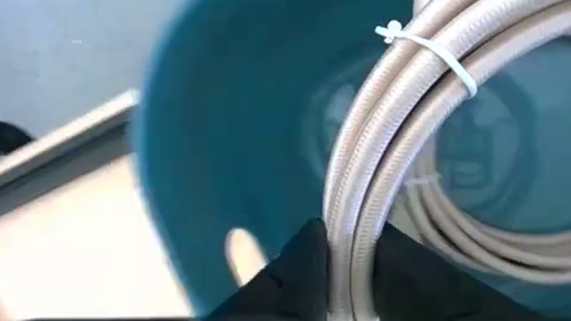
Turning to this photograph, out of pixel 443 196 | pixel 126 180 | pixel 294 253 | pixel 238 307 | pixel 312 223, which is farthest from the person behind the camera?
pixel 126 180

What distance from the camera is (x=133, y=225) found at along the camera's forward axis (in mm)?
248

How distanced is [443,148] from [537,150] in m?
0.047

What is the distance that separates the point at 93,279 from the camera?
26.2 centimetres

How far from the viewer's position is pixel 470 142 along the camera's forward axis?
0.178 metres

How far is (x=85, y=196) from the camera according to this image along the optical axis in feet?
0.829

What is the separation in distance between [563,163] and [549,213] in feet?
0.080

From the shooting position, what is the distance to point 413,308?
70 mm

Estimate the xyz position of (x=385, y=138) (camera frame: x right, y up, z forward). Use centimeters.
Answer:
(2.4, 0.5, 9.2)

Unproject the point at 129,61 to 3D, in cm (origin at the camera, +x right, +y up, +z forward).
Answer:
(-9.2, 5.9, 24.0)

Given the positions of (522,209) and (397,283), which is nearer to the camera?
(397,283)

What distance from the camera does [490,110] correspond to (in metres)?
0.174

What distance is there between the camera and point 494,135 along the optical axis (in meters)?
0.178

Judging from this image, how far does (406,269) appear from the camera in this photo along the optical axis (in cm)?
7.5

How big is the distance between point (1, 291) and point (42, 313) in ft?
0.111

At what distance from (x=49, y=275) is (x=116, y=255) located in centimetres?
5.6

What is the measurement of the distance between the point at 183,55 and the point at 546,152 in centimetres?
16.7

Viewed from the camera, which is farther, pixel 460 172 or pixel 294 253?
pixel 460 172

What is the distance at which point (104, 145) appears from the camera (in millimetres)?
224

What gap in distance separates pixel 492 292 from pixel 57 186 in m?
0.261

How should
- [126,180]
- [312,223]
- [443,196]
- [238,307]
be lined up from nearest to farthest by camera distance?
[238,307] → [312,223] → [443,196] → [126,180]

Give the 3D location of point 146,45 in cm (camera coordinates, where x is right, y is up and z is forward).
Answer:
(-8.1, 6.7, 23.5)

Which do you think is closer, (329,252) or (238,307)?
(238,307)
